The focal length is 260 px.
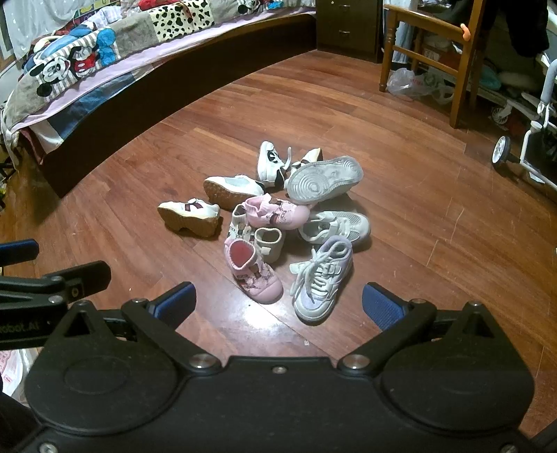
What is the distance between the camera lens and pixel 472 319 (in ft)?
0.23

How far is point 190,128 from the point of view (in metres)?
0.92

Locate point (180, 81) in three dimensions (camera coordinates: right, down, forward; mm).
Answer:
(-446, -646, 972)

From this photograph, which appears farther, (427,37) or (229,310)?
(427,37)

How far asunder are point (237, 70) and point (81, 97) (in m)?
0.81

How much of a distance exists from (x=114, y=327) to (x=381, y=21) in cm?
171.1

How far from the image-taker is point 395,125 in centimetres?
85.1

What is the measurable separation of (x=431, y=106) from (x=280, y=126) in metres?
0.73

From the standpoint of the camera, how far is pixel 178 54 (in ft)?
2.88

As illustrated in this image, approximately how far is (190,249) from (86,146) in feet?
2.25

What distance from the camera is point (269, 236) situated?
20.73 inches

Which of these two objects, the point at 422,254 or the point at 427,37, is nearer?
the point at 422,254

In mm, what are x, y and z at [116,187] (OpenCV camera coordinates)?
(-559, -133, 753)

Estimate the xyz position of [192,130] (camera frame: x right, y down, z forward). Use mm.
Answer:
(-340, -370, 914)

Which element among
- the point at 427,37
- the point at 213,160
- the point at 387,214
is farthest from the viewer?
the point at 427,37

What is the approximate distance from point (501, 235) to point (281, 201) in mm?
629

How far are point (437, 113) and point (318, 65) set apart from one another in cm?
72.9

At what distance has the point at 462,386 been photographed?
0.04 metres

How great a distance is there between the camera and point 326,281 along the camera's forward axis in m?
0.45

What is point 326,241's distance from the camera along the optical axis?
52.1cm

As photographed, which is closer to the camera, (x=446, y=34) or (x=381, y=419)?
(x=381, y=419)

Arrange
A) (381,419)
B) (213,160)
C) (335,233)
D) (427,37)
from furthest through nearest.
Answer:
1. (427,37)
2. (213,160)
3. (335,233)
4. (381,419)

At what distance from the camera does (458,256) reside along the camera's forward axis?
1.689 feet
